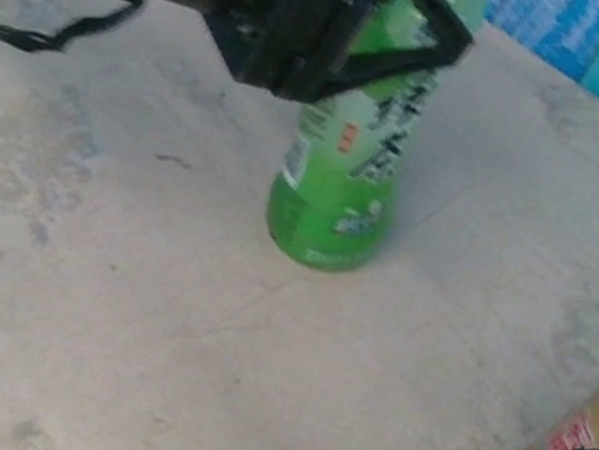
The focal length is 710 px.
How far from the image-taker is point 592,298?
17.17 inches

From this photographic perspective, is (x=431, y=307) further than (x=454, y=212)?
No

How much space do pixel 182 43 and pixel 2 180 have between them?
7.52 inches

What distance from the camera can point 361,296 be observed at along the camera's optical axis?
0.401 m

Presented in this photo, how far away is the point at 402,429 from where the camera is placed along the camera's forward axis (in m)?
0.350

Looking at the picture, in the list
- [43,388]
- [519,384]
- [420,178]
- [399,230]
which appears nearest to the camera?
[43,388]

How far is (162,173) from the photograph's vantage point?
437mm

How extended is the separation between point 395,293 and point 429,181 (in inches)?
4.04

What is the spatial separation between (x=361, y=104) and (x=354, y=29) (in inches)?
3.14

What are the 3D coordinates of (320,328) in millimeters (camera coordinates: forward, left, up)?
(381, -10, -56)

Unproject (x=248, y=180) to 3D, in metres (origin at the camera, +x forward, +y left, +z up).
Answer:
(0.447, 0.033, 0.028)

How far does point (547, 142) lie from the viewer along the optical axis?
53.4cm

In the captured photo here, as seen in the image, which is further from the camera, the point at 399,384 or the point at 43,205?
the point at 43,205

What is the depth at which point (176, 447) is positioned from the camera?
31.8 centimetres

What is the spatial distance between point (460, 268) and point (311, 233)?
0.100m

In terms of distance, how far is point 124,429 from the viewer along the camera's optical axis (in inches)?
12.51

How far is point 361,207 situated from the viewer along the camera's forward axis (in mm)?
375

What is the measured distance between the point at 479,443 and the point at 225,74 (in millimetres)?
307

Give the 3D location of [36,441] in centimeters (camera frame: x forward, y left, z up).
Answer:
(30.4, 11.9, -9.9)

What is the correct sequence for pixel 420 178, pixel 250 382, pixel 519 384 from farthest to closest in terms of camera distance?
pixel 420 178, pixel 519 384, pixel 250 382

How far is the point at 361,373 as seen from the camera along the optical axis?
36.7 centimetres

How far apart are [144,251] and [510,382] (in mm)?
209
